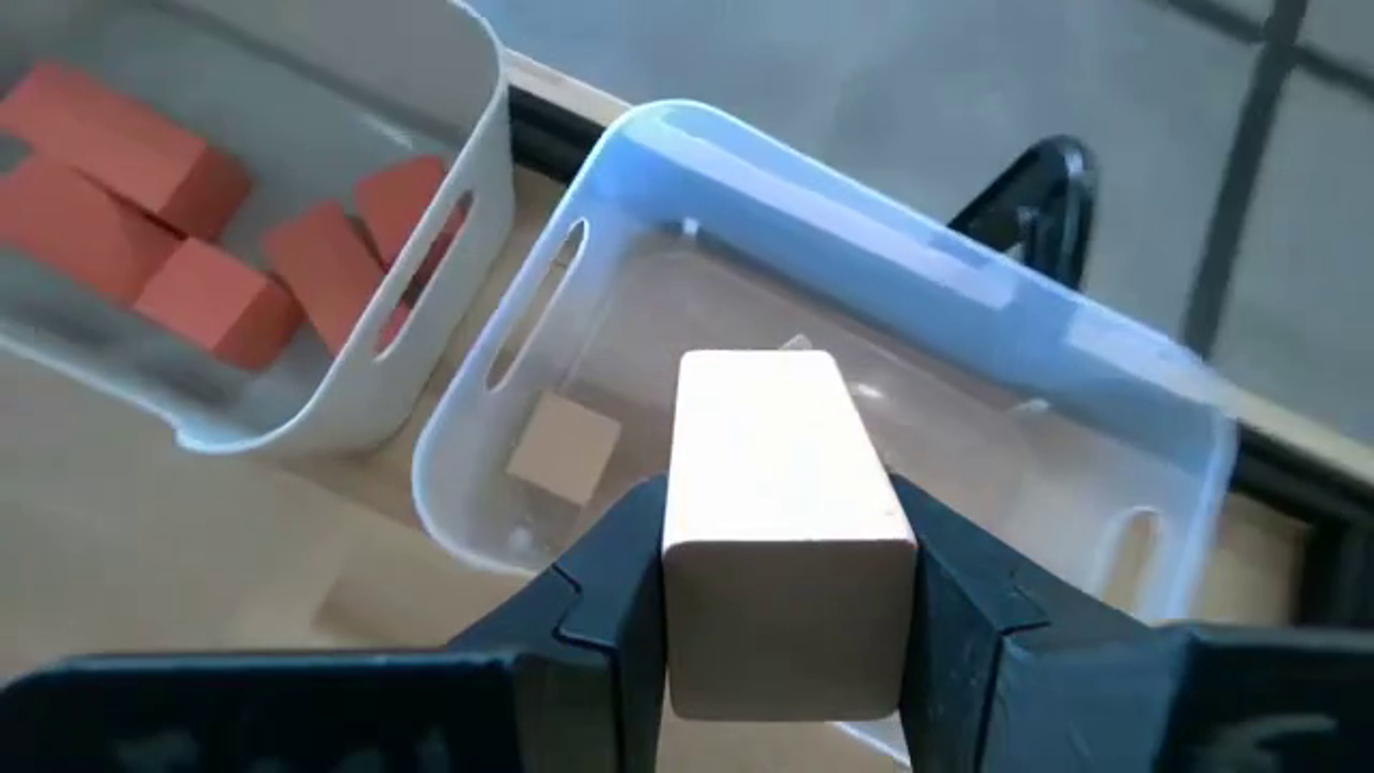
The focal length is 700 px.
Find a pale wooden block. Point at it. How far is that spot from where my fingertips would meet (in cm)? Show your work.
Where the fingertips would meet: pixel (768, 508), depth ≈ 10.9 cm
Pale wooden block: pixel (565, 447), depth ≈ 26.3 cm
Ahead = object depth - fingertip depth = 26.3 - 10.9 = 15.4 cm
Right of the fingertips ≈ -6.1 cm
Down from the fingertips ≈ 0.3 cm
Straight-line distance = √(ahead² + right² + down²) = √(15.4² + (-6.1)² + 0.3²) = 16.6 cm
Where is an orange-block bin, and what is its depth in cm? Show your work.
Pixel: (217, 301)
Opposite edges: (200, 345), (245, 264)
Apparent size = √((245 - 200)² + (345 - 264)²) = 93 px
Real size ≈ 2.9 cm
Distance = focal length × real size / apparent size = 700 × 2.9 / 93 = 21.8 cm
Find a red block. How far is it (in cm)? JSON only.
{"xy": [327, 269], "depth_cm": 24.0}
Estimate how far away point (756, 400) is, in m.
0.116
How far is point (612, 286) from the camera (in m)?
0.270
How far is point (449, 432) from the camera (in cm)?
18.1
